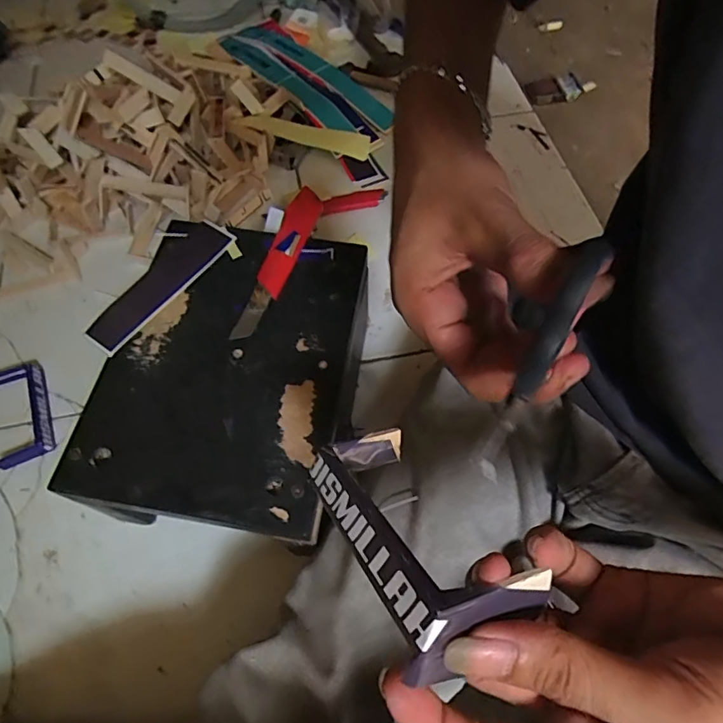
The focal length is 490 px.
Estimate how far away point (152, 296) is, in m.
0.474
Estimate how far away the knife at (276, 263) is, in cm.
47.0
